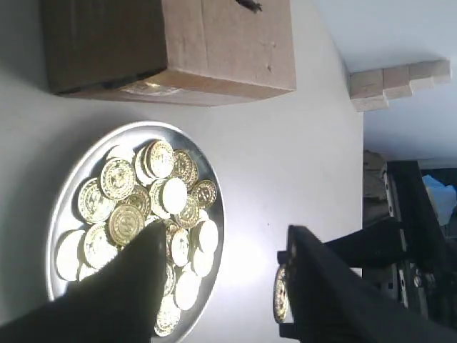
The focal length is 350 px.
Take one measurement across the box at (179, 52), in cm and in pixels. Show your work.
Real span ~ 21.4 cm
Endpoints: (46, 52), (293, 52)
Apparent span = 293 - 46 = 247 px
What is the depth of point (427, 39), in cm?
79.9
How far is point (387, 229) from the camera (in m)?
0.242
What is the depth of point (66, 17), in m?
0.230
